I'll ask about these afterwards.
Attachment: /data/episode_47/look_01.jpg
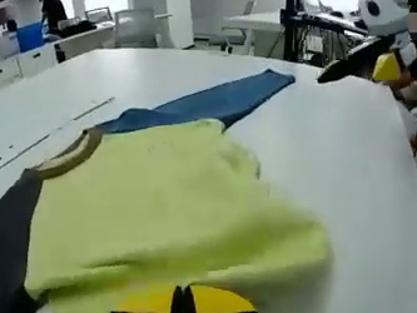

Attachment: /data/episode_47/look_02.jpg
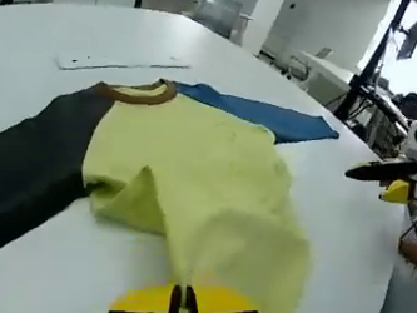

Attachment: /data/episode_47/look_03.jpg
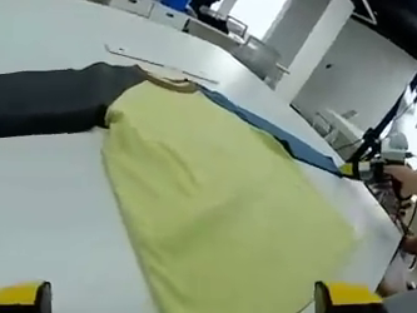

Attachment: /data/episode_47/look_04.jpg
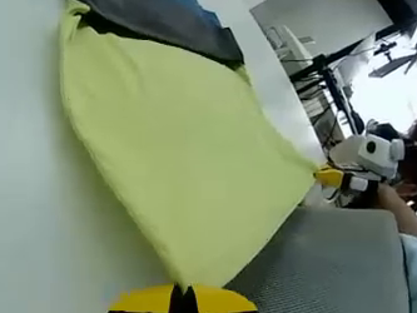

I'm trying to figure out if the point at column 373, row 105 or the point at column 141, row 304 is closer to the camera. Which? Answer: the point at column 141, row 304
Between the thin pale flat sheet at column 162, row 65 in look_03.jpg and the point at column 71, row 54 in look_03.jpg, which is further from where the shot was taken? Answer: the thin pale flat sheet at column 162, row 65 in look_03.jpg
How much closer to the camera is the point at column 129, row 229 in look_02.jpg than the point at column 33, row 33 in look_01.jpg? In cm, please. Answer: 169.4 cm
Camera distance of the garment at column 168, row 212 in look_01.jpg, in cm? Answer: 23.0 cm
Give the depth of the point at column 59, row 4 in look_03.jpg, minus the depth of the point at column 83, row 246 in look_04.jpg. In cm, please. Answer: 48.5 cm
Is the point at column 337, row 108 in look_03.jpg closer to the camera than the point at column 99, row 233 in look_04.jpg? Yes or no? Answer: no
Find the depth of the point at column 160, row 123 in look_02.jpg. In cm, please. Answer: 34.4 cm
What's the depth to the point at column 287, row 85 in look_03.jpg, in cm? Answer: 443.7 cm
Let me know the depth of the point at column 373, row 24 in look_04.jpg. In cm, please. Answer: 372.7 cm
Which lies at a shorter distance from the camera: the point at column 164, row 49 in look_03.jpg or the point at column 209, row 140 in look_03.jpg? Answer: the point at column 209, row 140 in look_03.jpg
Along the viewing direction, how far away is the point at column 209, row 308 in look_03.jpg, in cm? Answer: 16.7 cm
